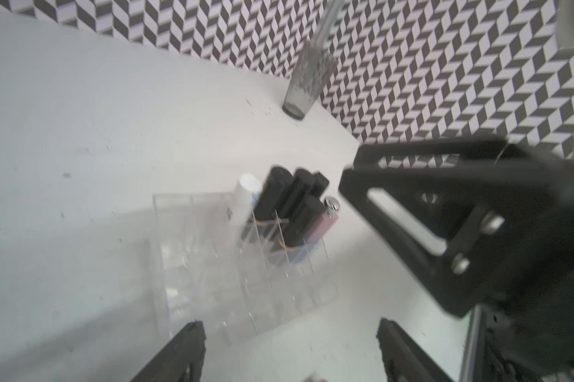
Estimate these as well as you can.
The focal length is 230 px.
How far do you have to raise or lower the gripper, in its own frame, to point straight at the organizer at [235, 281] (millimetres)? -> Shift 85 millimetres down.
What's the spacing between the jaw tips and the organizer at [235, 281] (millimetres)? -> 143 millimetres from the fingertips.
